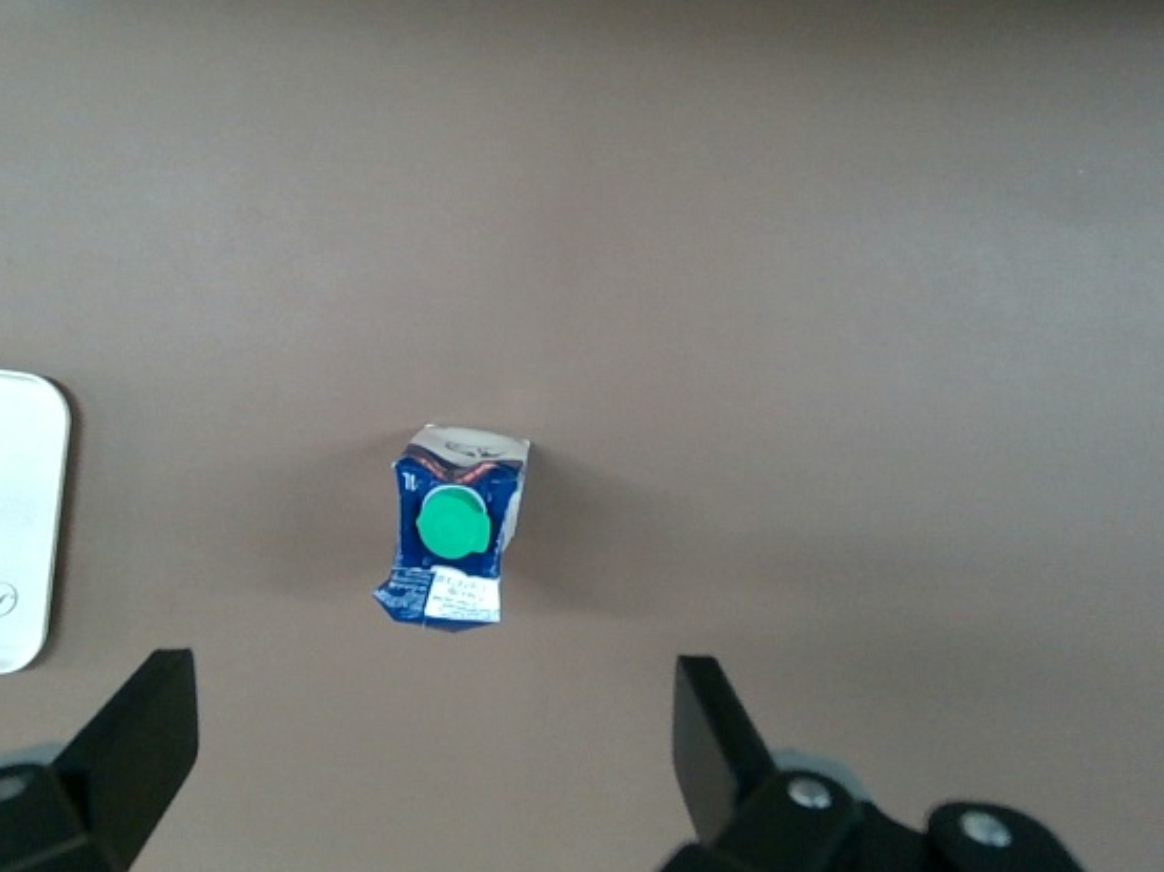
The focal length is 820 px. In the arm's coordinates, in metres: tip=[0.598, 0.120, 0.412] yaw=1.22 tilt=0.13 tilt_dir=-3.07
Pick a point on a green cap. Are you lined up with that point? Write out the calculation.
Green cap: at (452, 522)
Where the gripper would land: (496, 505)
Error right in the image ≈ -0.021 m
Error up in the image ≈ -0.008 m
Image right, in the arm's axes = (cos(yaw), sin(yaw)) = (cos(1.22), sin(1.22)) = (0.344, 0.939)
Image up, in the arm's axes = (-sin(yaw), cos(yaw)) = (-0.939, 0.344)
Move = error right · image right + error up · image up = -0.021 · (0.344, 0.939) + (-0.008) · (-0.939, 0.344) = (0.000, -0.022) m
New position = tip + move = (0.598, 0.120) + (0.000, -0.022) = (0.598, 0.098) m
Distance to move = √(0.000² + (-0.022)²) = 0.022 m
Lined up (within 0.02 m)? 0.022 ≥ 0.02, so no
